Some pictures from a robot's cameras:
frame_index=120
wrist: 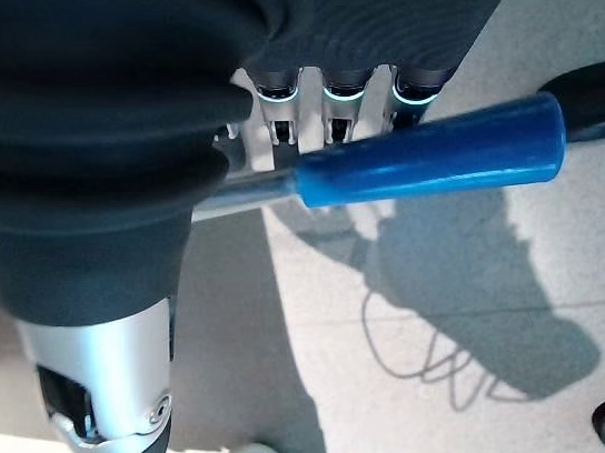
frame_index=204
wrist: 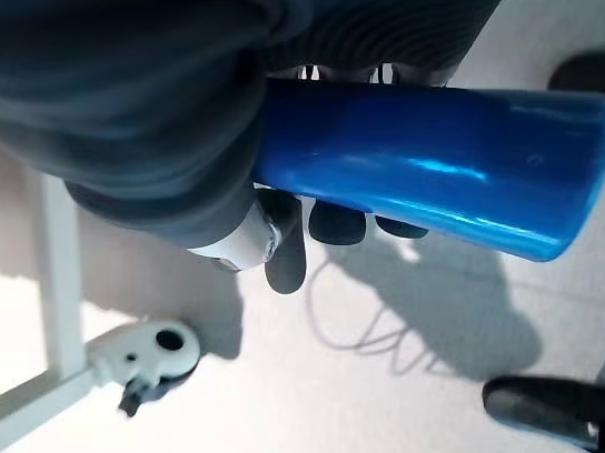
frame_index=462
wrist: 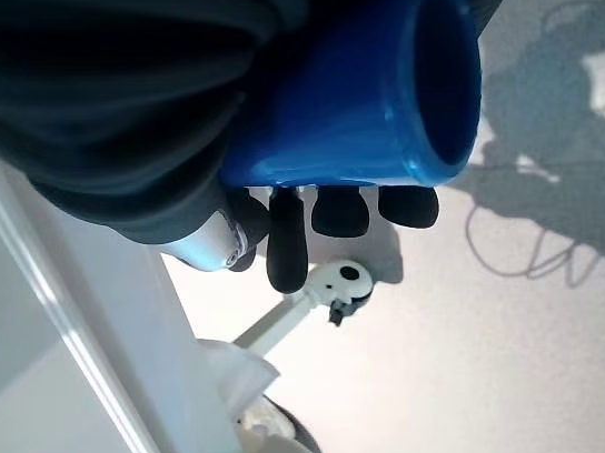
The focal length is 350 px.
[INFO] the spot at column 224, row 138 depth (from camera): 72 millimetres.
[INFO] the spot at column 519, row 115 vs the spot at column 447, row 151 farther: The spot at column 519, row 115.
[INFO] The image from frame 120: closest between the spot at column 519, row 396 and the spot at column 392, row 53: The spot at column 392, row 53.
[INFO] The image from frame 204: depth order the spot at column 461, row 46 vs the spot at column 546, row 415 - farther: The spot at column 546, row 415.
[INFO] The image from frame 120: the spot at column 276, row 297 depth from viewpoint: 468 millimetres.
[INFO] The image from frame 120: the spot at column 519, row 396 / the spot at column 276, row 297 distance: 312 millimetres.
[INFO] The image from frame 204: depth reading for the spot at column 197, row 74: 52 millimetres.
